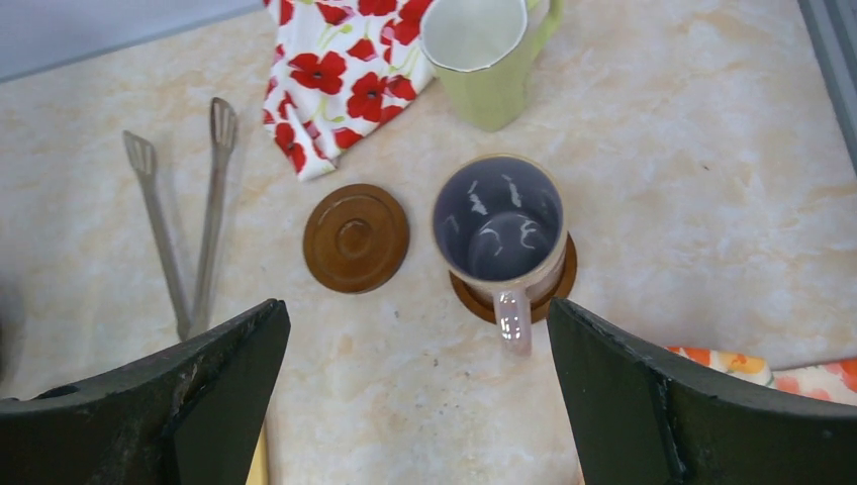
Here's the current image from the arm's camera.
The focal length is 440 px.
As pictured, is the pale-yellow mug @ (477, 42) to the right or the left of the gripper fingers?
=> right
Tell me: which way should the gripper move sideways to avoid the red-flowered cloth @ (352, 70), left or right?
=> right
